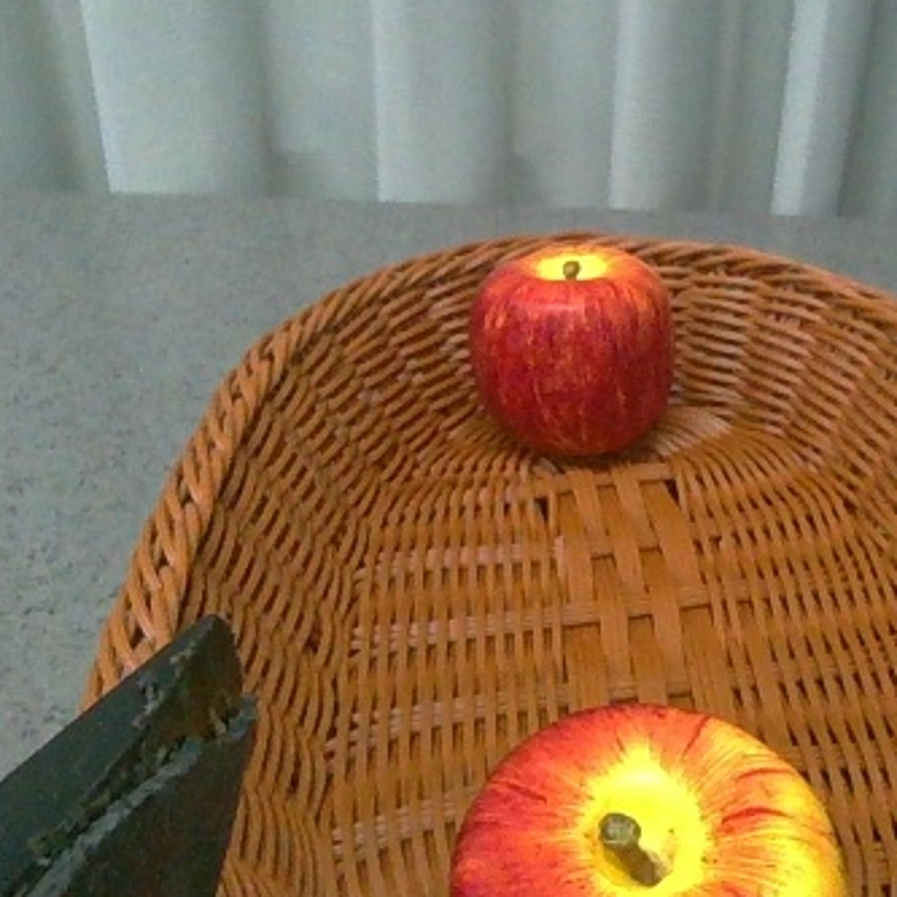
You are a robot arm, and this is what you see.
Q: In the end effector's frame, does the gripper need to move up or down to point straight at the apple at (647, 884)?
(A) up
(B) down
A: (B) down
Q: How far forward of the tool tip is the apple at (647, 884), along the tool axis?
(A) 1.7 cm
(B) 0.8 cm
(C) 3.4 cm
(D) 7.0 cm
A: (C) 3.4 cm
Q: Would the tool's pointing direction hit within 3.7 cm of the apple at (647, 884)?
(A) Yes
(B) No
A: (B) No
